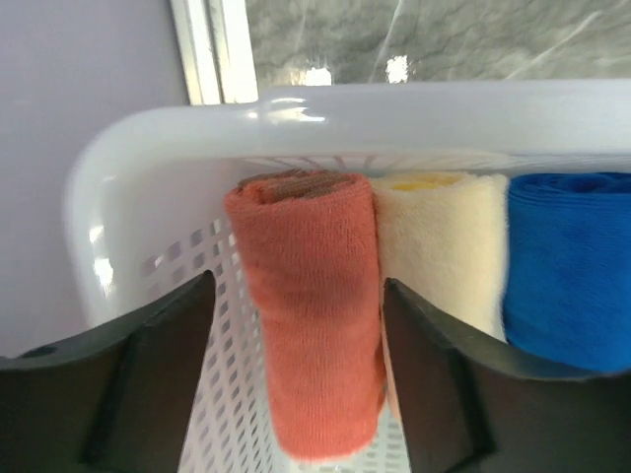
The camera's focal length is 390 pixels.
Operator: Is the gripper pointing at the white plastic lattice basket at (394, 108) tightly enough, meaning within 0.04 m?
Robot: No.
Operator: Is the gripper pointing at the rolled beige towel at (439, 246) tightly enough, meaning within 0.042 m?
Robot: No.
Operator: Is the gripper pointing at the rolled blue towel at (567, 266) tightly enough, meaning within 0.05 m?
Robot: No.
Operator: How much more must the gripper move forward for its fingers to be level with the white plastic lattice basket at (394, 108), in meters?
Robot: That'd be 0.006 m.
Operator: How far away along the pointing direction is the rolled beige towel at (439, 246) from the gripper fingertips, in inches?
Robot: 0.5 in.
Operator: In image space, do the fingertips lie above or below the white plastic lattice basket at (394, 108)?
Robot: The fingertips appear below the white plastic lattice basket at (394, 108) in the image.
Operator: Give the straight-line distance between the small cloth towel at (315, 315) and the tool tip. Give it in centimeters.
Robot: Around 1.8 cm, I'd say.
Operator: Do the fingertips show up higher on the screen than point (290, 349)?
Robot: Yes.
